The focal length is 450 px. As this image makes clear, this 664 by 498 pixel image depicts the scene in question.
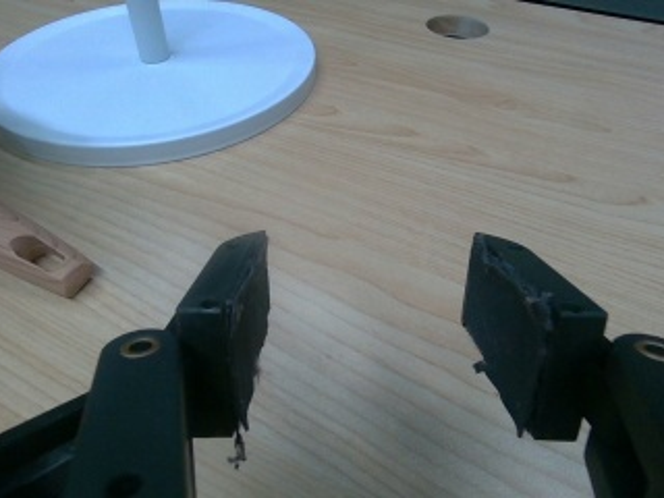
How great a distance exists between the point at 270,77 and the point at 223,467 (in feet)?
0.71

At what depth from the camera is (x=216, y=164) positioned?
0.23 meters

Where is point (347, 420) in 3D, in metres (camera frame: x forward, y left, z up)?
(0.139, -0.005, -0.053)

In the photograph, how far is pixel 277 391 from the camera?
145mm

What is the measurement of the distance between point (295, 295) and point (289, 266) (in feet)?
0.05

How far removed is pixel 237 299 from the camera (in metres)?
0.08

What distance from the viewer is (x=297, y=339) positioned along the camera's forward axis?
0.519ft

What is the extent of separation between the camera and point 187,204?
0.674ft

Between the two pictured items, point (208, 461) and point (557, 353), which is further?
point (208, 461)

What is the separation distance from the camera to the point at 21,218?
0.568 ft

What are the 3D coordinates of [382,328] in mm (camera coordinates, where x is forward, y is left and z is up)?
(162, -18, -29)

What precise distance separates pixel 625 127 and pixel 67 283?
292 mm

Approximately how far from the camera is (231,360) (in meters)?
0.07

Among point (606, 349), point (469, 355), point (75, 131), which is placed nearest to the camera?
point (606, 349)

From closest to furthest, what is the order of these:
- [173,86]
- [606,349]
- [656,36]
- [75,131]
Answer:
[606,349], [75,131], [173,86], [656,36]

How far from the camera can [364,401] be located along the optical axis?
144mm

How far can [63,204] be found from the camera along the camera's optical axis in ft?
0.67

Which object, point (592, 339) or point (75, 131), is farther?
point (75, 131)

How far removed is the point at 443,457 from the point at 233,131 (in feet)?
0.59

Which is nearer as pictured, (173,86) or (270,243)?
(270,243)

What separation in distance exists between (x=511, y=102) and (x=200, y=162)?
18.6 centimetres

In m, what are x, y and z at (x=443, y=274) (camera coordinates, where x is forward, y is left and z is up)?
(0.180, -0.044, -0.010)

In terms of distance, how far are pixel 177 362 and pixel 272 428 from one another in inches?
3.14
